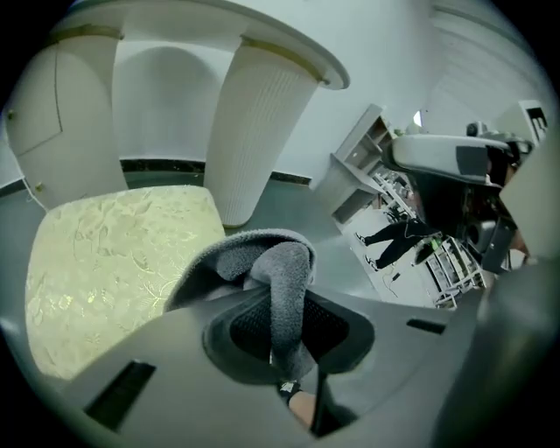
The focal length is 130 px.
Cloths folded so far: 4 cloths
Q1. Estimate how far from the lens the white ribbed pedestal at column 263, row 132 is.
A1. ~34.7 cm

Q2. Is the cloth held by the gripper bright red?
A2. No, the cloth in the gripper is grey.

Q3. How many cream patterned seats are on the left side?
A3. There is one cream patterned seat on the left.

Q4. Work out how far the white ribbed pedestal at column 263, row 132 is from the cloth at column 284, row 290.
A4. ~41.7 cm

Q5. In this image, which is closer: the point at column 319, row 103 or the cloth at column 284, row 290?
A5. The cloth at column 284, row 290

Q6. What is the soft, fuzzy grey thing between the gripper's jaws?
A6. A grey cloth

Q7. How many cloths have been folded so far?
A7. So far, 4 cloths have been folded.

